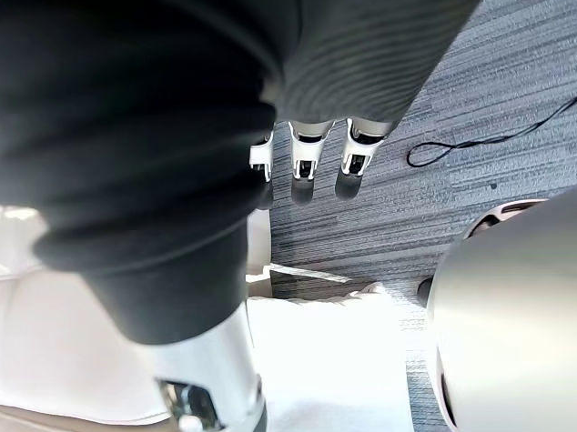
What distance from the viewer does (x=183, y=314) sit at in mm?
61

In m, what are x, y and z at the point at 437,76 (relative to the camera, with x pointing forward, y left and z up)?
(0.581, -0.304, 0.284)

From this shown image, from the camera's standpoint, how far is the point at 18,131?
4.0 centimetres

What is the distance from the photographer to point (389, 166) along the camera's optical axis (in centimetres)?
58.3

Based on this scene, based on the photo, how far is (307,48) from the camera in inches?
2.60

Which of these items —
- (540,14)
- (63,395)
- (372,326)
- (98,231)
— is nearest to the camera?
(98,231)

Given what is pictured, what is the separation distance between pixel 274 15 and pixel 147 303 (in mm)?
63

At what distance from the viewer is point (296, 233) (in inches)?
25.17

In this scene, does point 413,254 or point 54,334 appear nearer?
point 54,334

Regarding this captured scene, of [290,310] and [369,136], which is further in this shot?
[290,310]

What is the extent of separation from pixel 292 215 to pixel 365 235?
17.4 centimetres

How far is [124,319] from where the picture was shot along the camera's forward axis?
5.9cm

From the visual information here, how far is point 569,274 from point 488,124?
21.61 inches

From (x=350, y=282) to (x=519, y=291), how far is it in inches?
18.79

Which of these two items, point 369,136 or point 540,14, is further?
point 540,14

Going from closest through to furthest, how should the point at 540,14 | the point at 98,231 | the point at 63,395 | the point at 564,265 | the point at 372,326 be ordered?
1. the point at 98,231
2. the point at 564,265
3. the point at 63,395
4. the point at 372,326
5. the point at 540,14

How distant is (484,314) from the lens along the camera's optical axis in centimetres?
11.6

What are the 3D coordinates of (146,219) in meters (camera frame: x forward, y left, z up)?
(0.052, 0.027, -0.001)

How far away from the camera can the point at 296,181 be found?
0.175 m

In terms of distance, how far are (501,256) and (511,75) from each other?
593 millimetres

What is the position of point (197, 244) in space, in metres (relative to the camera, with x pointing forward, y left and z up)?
(0.057, 0.019, -0.006)

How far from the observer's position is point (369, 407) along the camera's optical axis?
1.208ft

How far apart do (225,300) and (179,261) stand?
0.054 ft
